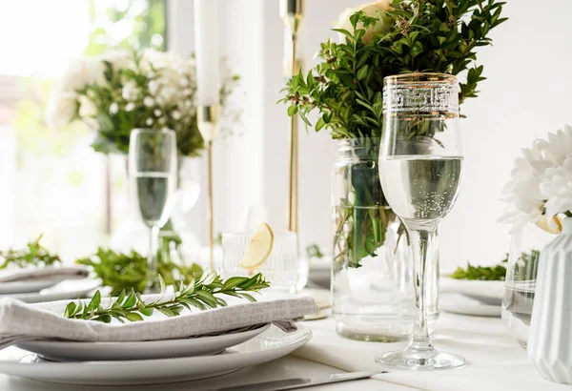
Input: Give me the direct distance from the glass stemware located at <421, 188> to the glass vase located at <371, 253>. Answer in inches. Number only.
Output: 5
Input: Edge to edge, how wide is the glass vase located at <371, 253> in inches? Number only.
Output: 4
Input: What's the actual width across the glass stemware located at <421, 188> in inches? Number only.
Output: 2
